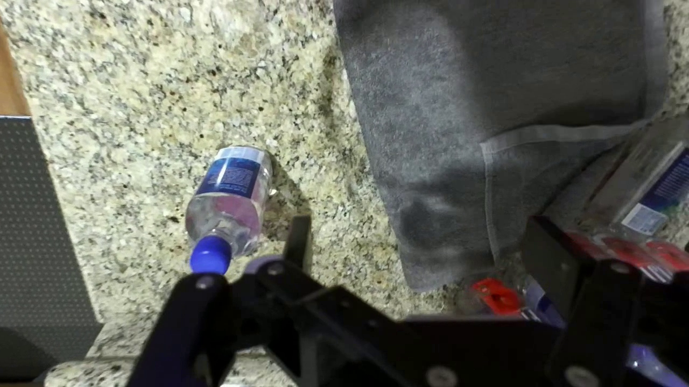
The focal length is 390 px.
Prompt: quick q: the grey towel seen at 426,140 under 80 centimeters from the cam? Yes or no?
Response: yes

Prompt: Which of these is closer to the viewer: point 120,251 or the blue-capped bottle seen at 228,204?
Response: the blue-capped bottle seen at 228,204

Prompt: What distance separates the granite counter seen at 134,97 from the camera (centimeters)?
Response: 42.2 centimeters

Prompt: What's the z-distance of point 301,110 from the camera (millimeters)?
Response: 440 millimeters

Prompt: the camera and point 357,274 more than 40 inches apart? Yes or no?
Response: no

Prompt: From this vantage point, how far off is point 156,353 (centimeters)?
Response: 8.3 centimeters

